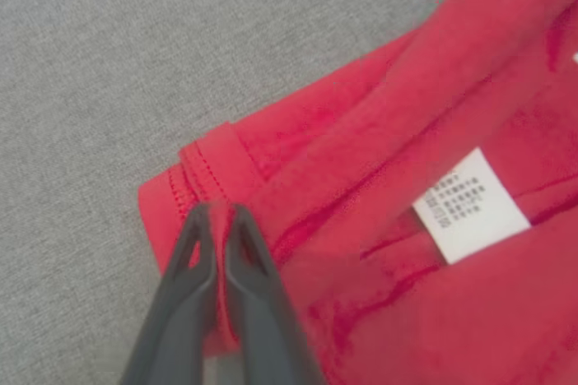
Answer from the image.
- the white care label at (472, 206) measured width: 27 mm
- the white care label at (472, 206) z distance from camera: 118 mm
